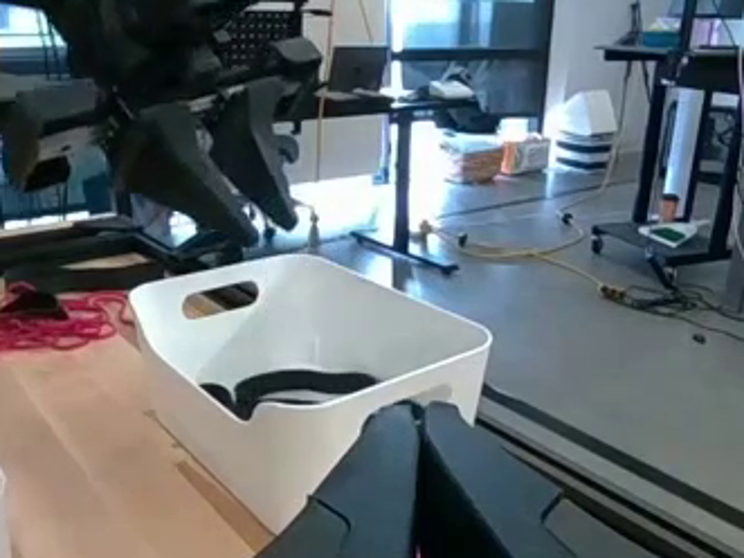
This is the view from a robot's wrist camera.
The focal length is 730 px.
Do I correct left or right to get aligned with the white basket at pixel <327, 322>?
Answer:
Left
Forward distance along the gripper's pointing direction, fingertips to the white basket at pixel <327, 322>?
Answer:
15.1 in
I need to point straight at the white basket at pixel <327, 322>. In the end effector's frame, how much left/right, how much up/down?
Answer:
Left 1.2 in and down 5.1 in
